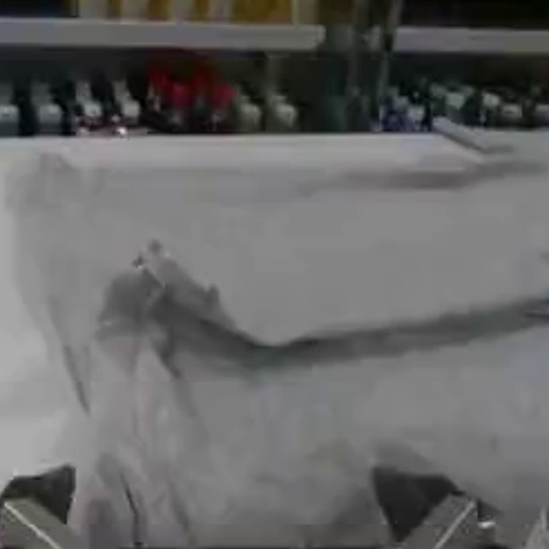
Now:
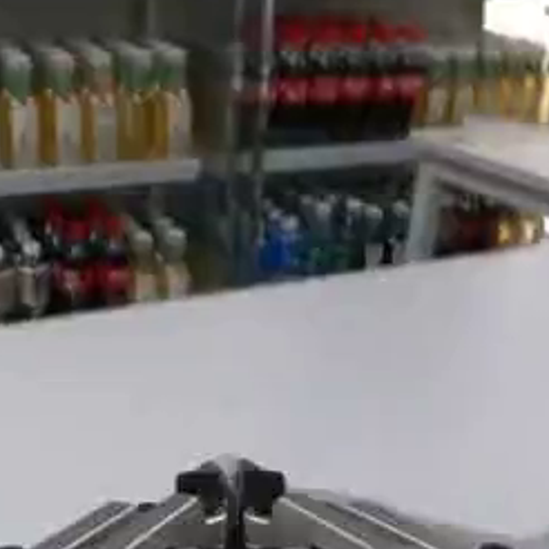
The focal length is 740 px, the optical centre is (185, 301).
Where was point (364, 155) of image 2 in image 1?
[514, 41]
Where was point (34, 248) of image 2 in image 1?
[134, 110]
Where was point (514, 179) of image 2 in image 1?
out of view
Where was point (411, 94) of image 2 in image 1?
out of view
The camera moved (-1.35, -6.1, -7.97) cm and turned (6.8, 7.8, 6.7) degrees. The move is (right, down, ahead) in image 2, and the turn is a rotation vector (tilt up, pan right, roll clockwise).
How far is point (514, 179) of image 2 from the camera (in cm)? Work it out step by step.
Same point in image 1: out of view, so can't triangulate
Estimated depth ≈ 121.2 cm
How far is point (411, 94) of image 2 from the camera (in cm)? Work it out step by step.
Same point in image 1: out of view, so can't triangulate
Estimated depth ≈ 158.9 cm
